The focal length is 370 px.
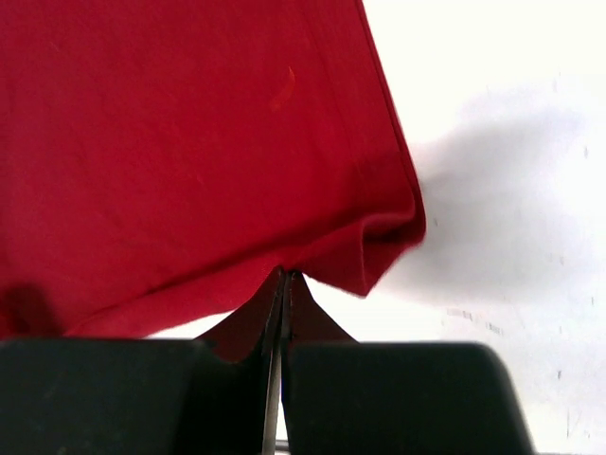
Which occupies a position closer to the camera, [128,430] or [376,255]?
[128,430]

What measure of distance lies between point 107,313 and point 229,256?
15.2 cm

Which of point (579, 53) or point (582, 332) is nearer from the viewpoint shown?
point (579, 53)

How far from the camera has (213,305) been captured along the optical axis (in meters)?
0.278

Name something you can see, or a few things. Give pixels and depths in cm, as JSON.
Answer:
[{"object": "red cloth", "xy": [190, 142], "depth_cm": 22.2}]

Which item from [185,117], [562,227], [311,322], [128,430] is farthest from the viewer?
[185,117]

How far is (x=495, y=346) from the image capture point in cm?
24.0

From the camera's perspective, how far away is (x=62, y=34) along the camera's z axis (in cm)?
21.0

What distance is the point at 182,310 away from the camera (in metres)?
0.291

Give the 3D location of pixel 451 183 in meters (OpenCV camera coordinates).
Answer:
(0.078, -0.026, 0.195)

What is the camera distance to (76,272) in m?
0.311

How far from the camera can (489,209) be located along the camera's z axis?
197 millimetres

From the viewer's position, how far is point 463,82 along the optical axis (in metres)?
0.170

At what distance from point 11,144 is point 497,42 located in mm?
303

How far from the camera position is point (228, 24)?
185mm

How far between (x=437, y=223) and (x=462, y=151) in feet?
0.139

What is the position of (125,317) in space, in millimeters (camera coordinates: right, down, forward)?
(-153, 72, 318)
